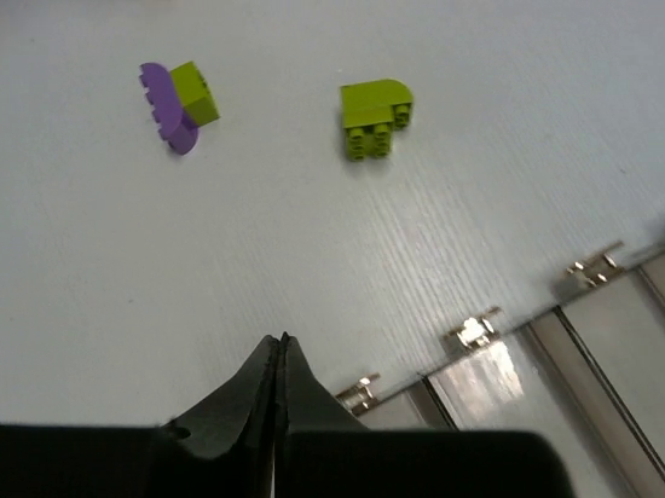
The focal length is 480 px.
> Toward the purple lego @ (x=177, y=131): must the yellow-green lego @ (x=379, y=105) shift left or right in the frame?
Left.
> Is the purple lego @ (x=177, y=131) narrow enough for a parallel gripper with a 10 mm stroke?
No.
